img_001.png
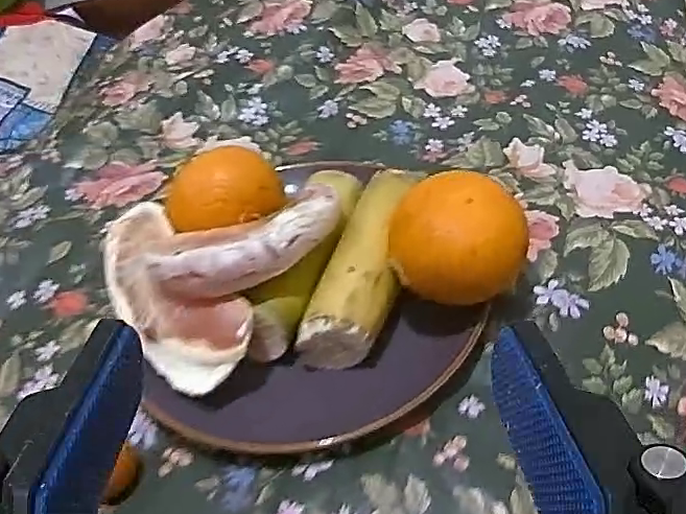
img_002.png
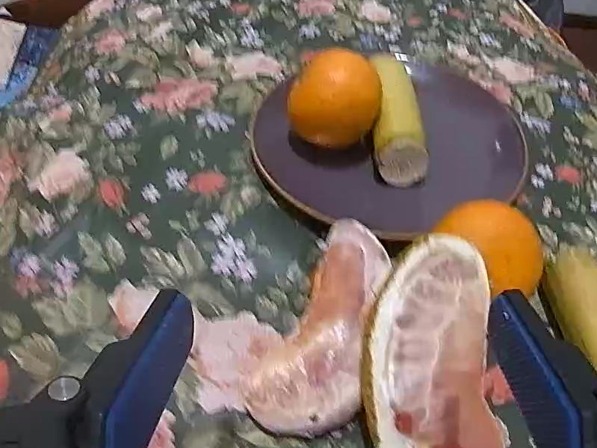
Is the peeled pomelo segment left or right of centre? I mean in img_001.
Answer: left
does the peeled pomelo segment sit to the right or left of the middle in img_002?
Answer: right
